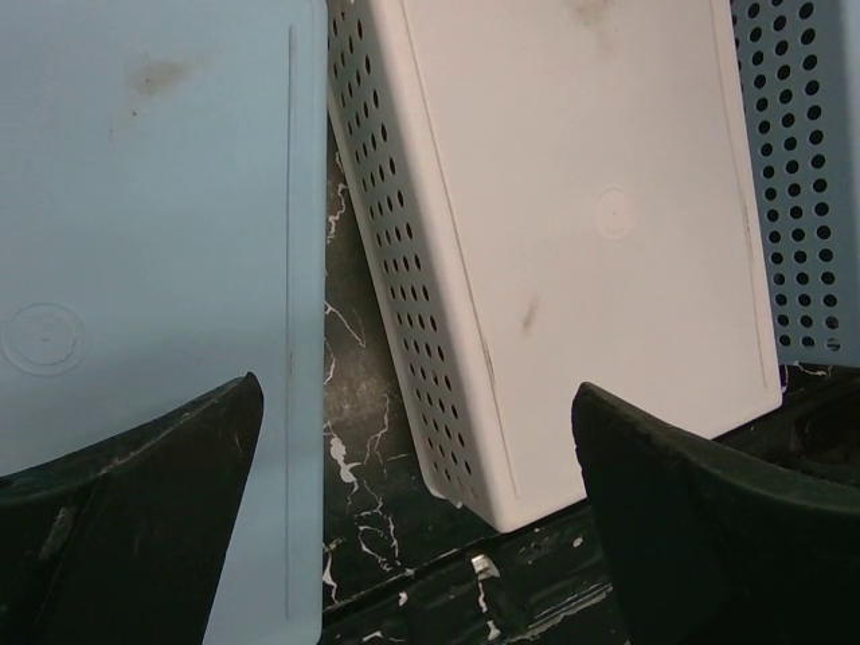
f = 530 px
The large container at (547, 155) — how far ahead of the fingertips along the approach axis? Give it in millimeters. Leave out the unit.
129
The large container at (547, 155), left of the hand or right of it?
right
